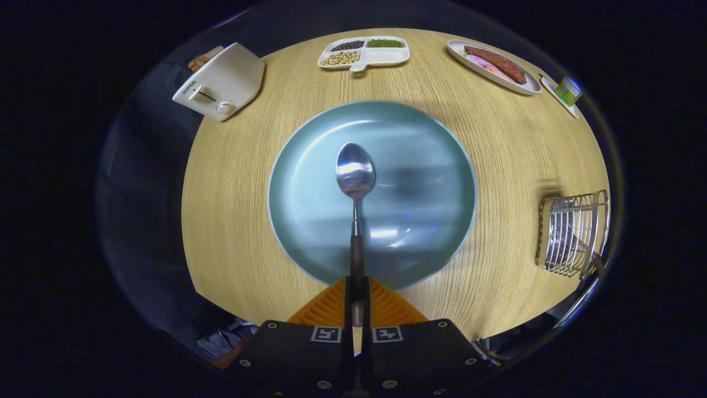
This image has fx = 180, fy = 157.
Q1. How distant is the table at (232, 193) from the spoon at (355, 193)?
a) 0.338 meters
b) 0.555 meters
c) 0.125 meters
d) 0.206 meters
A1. d)

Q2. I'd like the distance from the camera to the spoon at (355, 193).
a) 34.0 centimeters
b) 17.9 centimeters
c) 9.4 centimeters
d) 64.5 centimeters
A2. b)

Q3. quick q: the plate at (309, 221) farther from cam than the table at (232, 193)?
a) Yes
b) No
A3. b)

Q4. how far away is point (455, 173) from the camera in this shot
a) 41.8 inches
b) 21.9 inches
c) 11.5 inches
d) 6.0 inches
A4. d)

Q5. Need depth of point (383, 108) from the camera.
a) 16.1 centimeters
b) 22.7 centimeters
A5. a)

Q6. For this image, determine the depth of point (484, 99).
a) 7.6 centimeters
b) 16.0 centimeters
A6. b)

